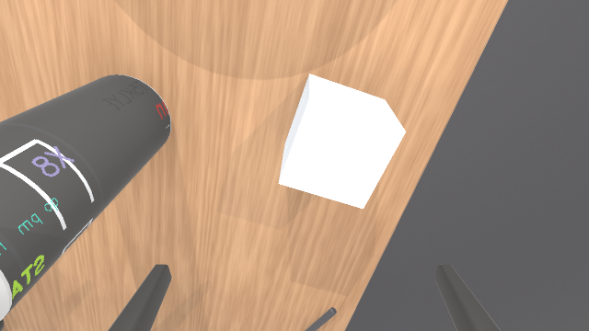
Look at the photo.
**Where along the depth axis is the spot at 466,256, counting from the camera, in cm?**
138.0

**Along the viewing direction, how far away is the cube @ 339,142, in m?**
0.154

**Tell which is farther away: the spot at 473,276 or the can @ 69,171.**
spot at 473,276

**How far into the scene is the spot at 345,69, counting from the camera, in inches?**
7.3

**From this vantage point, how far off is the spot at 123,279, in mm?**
283

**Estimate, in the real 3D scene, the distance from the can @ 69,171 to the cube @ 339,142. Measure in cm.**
11.3

